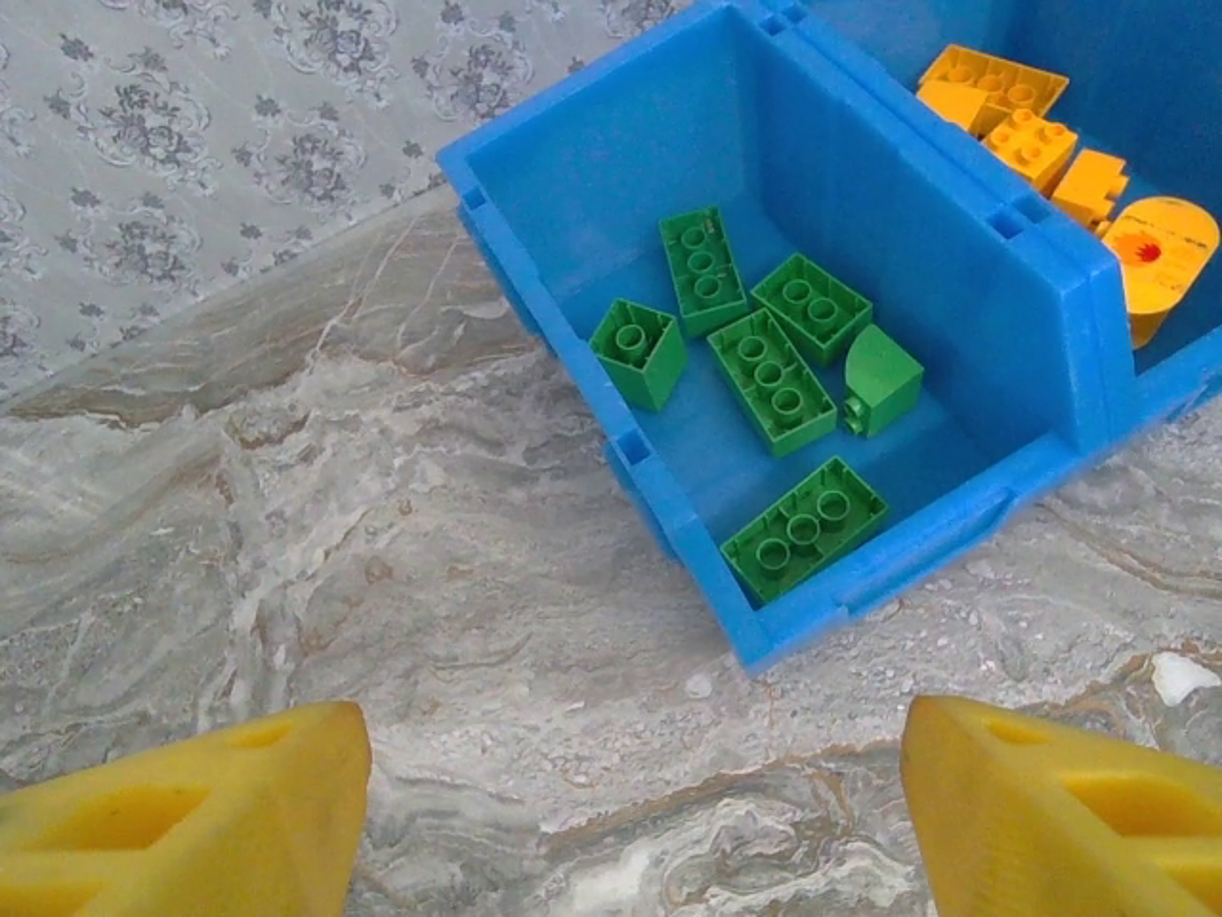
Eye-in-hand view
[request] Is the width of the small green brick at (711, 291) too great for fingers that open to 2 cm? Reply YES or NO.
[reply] YES.
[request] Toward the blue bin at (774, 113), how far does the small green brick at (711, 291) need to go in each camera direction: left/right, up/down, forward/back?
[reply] 2.4 cm right / 7.3 cm up / 3.7 cm back.
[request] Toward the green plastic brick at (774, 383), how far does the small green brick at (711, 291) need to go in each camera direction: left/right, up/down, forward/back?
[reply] 2.7 cm right / 4.8 cm down / 2.2 cm back.
